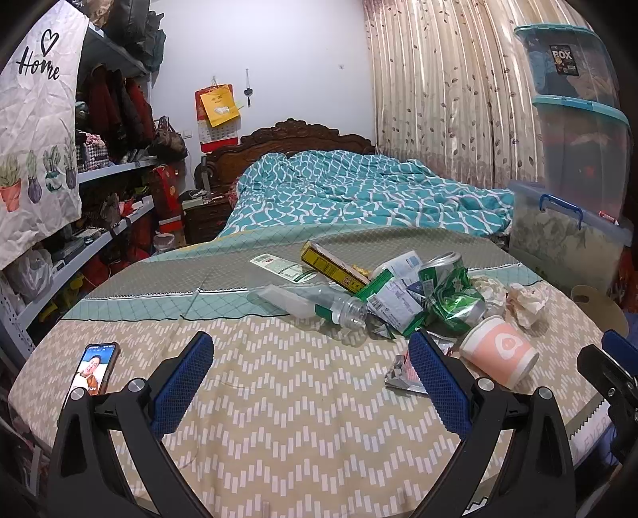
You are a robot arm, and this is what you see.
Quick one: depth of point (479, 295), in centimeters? ~26.3 cm.
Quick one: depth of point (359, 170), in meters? ~1.985 m.
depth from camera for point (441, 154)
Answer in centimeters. ~151.8 cm.
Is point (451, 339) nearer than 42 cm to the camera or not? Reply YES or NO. YES.
